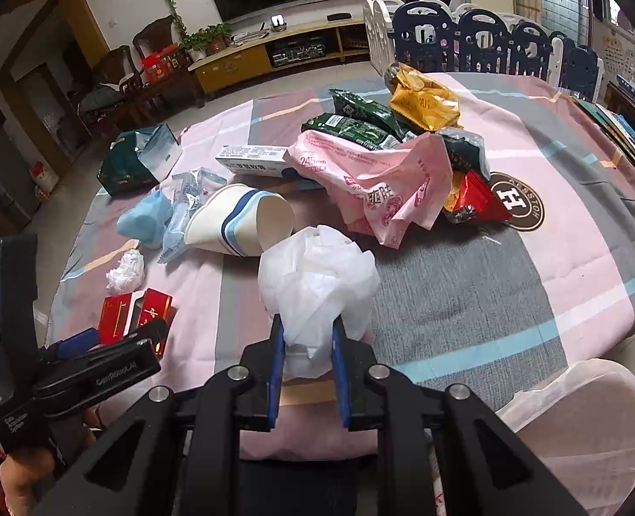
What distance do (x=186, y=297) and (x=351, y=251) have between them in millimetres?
175

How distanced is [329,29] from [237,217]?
2.21 m

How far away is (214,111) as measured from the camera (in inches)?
68.73

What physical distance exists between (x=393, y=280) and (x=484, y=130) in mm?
267

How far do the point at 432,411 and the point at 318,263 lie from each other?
3.31 inches

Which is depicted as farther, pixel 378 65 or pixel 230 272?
pixel 378 65

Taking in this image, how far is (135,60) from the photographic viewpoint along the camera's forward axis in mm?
1621

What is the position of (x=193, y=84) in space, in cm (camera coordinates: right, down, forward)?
(-104.0, -147.2, 171.4)

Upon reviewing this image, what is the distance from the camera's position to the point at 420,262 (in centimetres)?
20.2

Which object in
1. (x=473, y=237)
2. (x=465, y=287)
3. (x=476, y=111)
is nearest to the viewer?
(x=465, y=287)

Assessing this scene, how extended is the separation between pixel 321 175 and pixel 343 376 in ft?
0.47

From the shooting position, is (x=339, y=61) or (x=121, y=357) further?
(x=339, y=61)

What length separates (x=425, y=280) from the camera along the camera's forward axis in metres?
0.19

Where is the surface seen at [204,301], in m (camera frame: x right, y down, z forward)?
(-0.102, 0.039, 0.222)

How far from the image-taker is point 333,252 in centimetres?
13.1

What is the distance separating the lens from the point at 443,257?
199 millimetres

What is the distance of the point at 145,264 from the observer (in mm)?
267

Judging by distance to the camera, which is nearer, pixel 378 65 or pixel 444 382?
pixel 444 382

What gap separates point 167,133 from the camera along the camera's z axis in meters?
0.36

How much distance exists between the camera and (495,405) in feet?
0.42

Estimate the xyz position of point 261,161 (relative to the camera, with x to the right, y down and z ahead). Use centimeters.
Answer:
(-5.7, -9.9, 25.6)

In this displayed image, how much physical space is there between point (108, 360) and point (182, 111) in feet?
8.64

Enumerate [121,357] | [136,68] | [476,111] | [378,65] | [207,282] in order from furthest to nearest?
1. [136,68]
2. [378,65]
3. [476,111]
4. [207,282]
5. [121,357]
